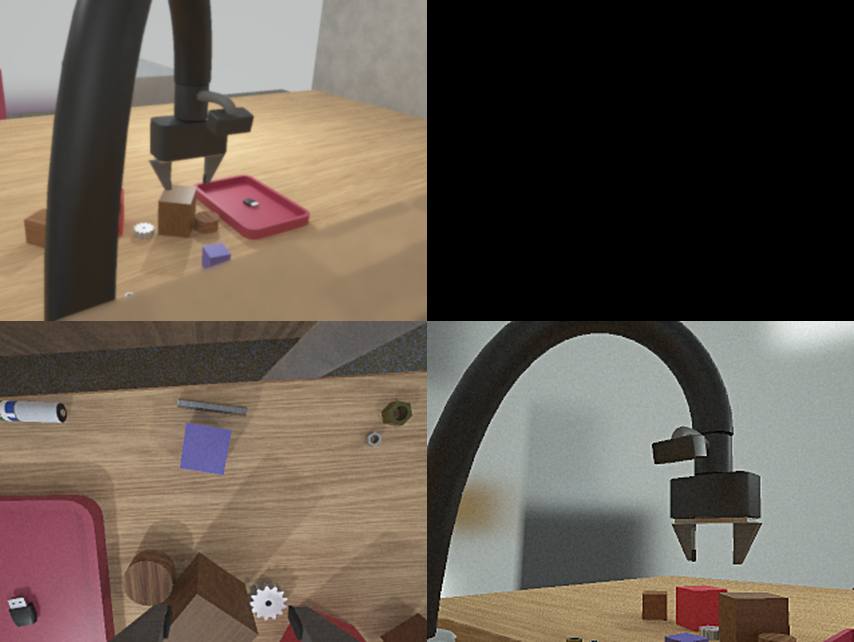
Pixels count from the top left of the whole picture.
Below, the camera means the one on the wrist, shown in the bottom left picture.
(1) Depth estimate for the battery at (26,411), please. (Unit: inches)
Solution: 7 inches
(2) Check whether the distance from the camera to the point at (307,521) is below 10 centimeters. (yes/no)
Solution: no
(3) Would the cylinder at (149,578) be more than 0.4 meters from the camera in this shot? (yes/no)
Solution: no
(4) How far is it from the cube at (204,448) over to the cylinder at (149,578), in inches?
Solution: 4 inches
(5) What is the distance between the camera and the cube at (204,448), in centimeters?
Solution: 17 centimeters
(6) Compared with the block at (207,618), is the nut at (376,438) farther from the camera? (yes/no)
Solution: yes
